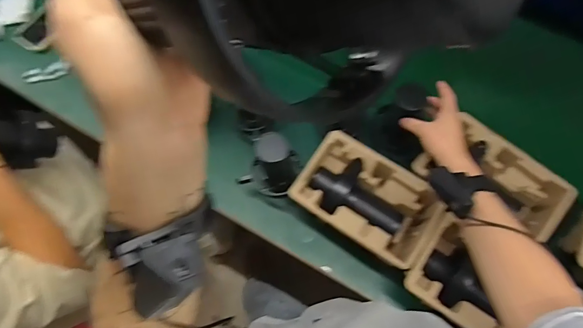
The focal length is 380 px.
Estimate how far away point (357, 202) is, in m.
0.63
